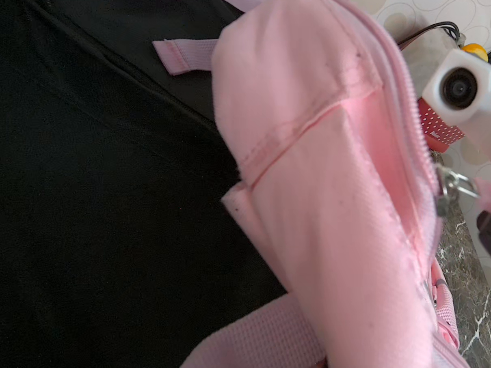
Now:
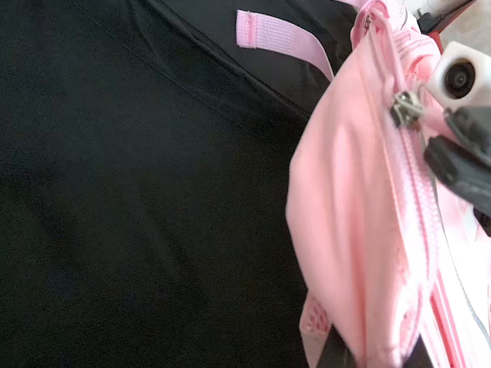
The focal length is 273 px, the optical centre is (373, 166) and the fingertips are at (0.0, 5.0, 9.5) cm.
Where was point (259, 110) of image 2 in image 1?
[188, 140]
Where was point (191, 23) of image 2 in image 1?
[109, 47]
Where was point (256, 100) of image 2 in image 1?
[185, 130]
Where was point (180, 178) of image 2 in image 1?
[80, 224]
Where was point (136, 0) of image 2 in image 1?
[37, 20]
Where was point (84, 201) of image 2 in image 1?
out of view
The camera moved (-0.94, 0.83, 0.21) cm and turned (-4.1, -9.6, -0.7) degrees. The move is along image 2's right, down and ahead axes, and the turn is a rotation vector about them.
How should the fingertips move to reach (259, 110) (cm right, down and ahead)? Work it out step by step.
Same point in image 1: (188, 140)
Lens distortion: small, but non-square pixels can throw off triangulation
Estimated depth: about 21.9 cm
Right of the camera: about -9.2 cm
Down from the camera: about -4.2 cm
From the fingertips = (right, down, depth) - fingertips = (-9.2, -4.2, 21.9) - (0.0, 5.0, 9.5) = (-9.2, -9.2, 12.4) cm
Between the fingers? no
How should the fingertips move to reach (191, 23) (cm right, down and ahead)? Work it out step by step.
Same point in image 1: (109, 47)
Lens distortion: small, but non-square pixels can throw off triangulation
Estimated depth: about 20.0 cm
Right of the camera: about -13.4 cm
Down from the camera: about -9.8 cm
From the fingertips = (right, down, depth) - fingertips = (-13.4, -9.8, 20.0) - (0.0, 5.0, 9.5) = (-13.4, -14.8, 10.5) cm
Between the fingers? no
